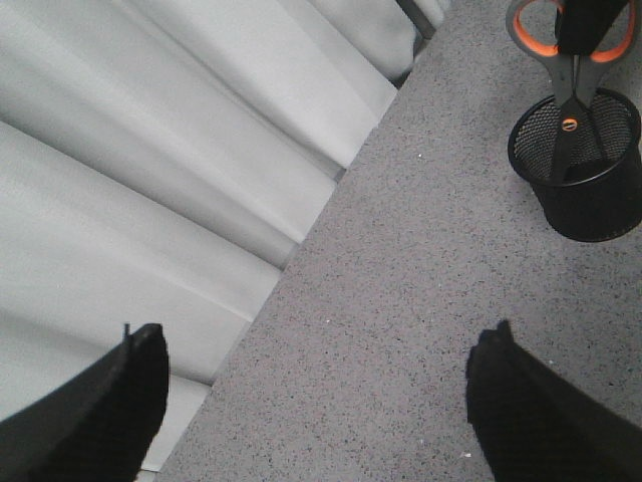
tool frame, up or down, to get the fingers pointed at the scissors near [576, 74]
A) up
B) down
A)
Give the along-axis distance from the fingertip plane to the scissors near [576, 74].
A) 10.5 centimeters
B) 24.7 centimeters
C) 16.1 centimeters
B)
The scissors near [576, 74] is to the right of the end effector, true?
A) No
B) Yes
B)
